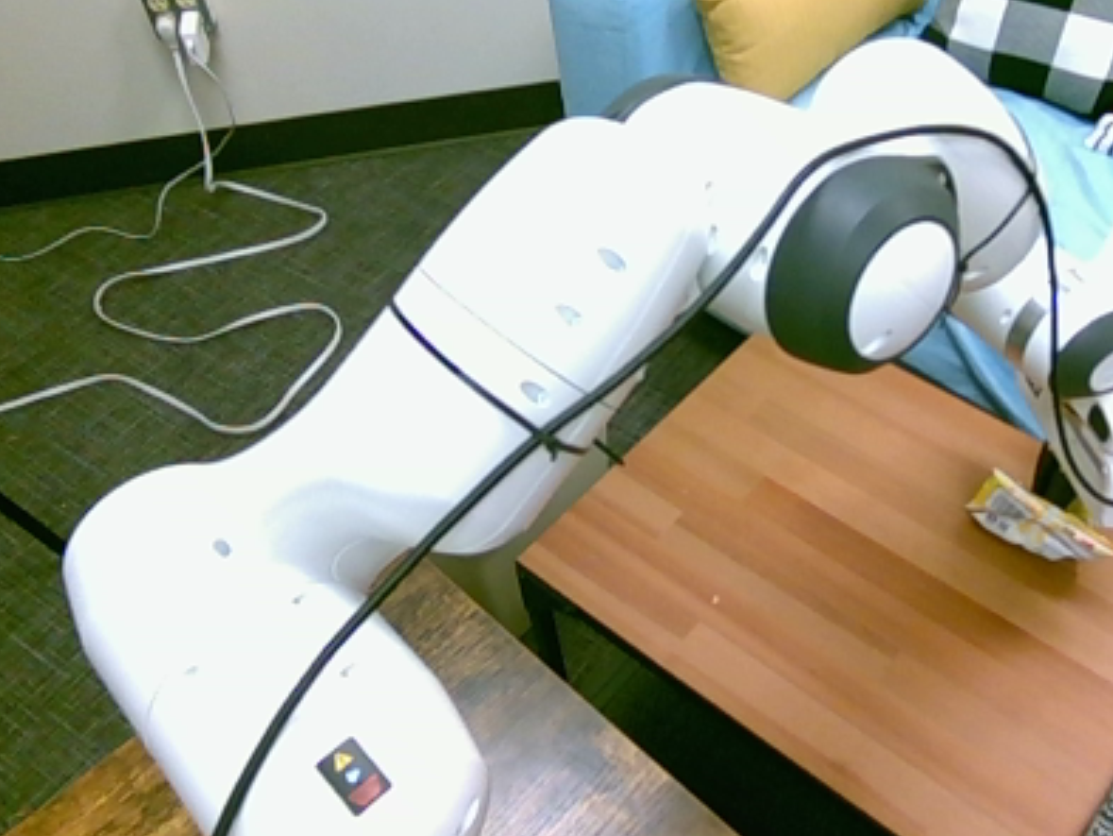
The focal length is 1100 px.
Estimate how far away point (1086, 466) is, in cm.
95.5
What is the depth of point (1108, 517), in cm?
92.2
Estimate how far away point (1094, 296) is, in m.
0.814
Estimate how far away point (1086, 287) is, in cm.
82.0
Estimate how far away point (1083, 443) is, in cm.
96.0
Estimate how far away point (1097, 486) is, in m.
0.937
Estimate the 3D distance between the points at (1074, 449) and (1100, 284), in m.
0.208
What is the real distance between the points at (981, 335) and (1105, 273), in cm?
10.5
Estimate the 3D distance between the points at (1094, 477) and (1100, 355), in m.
0.176
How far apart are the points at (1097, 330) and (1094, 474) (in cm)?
18.9
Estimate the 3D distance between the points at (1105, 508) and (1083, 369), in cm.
16.8
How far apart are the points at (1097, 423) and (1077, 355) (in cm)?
12.4
